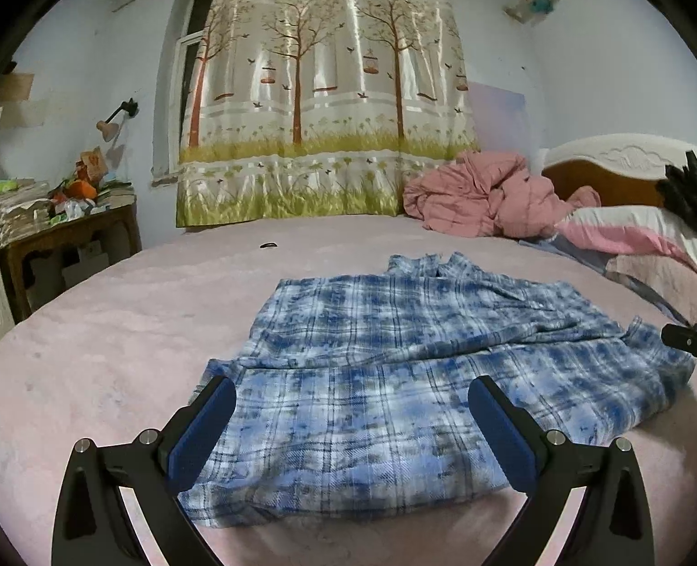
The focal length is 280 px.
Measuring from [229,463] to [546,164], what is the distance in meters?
1.772

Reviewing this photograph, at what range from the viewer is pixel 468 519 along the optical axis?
0.357ft

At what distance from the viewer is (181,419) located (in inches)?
2.75

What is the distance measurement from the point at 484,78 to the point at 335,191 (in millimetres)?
1125

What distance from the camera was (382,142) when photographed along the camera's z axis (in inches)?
46.06

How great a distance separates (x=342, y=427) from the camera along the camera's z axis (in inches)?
6.65

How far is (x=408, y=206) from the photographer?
1235 millimetres

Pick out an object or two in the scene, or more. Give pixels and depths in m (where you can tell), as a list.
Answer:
- pink bed sheet (104, 353)
- crumpled pink quilt (480, 195): 0.990 m
- tree-print curtain (317, 104): 1.154 m
- cluttered wooden side table (63, 236)

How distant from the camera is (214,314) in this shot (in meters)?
0.397

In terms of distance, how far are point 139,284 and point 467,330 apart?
0.686 metres

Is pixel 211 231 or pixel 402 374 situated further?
pixel 211 231

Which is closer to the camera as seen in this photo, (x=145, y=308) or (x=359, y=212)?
(x=145, y=308)

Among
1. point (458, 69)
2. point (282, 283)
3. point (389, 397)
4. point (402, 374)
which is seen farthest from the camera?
point (458, 69)

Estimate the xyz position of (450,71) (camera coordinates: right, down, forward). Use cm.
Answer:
(53.4, -114.2, 109.8)

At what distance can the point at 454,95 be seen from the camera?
115.7 cm

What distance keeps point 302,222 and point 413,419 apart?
1106 millimetres

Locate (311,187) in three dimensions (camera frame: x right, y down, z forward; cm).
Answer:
(-18.0, -46.7, 130.2)

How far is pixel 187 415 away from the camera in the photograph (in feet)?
0.238
